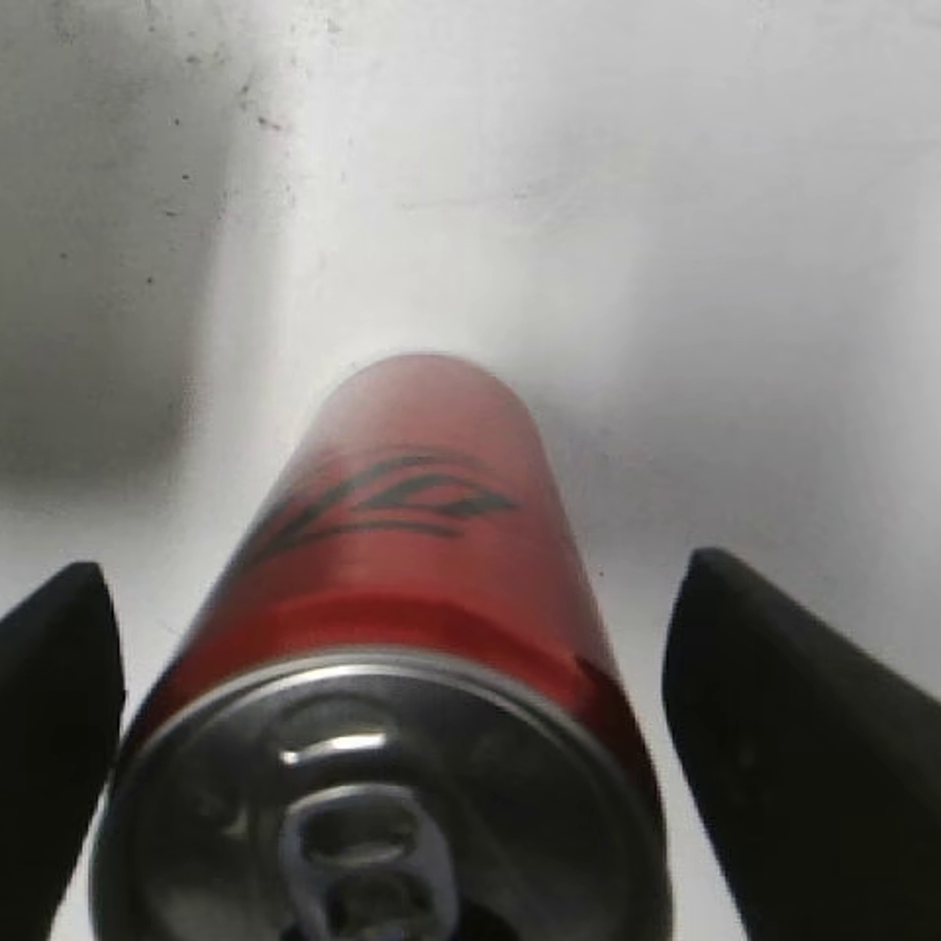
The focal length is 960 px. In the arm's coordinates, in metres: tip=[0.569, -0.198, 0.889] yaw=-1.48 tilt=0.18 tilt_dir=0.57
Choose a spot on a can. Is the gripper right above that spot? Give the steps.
Can: pixel (402, 510)
Going straight down, the gripper lands at: (396, 636)
Offset right in the image ≈ 0.002 m
Offset up in the image ≈ 0.018 m
Image right, in the arm's axes = (cos(yaw), sin(yaw)) = (cos(-1.48), sin(-1.48)) = (0.091, -0.996)
Image up, in the arm's axes = (-sin(yaw), cos(yaw)) = (0.996, 0.091)
Move = offset right × image right + offset up × image up = 0.002 × (0.091, -0.996) + 0.018 × (0.996, 0.091) = (0.018, 0.000) m
Goal = tip + move = (0.569, -0.198) + (0.018, 0.000) = (0.587, -0.198) m
Distance to move = √(0.018² + 0.000²) = 0.018 m
Lined up (within 0.02 m)? 0.018 < 0.02, so yes
